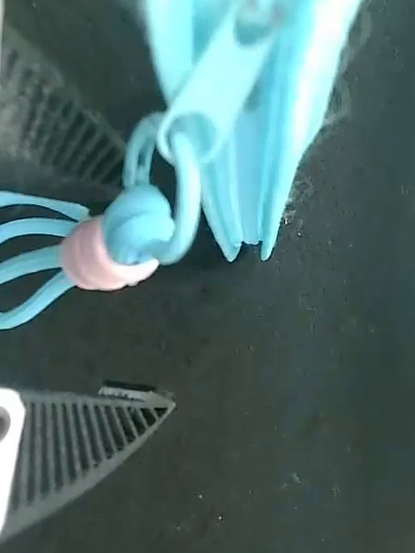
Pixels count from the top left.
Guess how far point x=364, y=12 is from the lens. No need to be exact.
around 319 mm
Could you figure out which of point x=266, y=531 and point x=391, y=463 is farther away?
point x=391, y=463
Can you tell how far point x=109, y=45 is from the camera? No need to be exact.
around 212 mm
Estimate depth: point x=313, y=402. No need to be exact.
around 288 mm
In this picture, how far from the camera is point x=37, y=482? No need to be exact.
around 89 mm
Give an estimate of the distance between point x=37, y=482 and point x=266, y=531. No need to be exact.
around 212 mm
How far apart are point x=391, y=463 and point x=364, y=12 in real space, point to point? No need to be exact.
around 302 mm
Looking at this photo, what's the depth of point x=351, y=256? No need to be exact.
around 310 mm
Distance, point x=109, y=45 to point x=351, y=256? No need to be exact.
around 188 mm
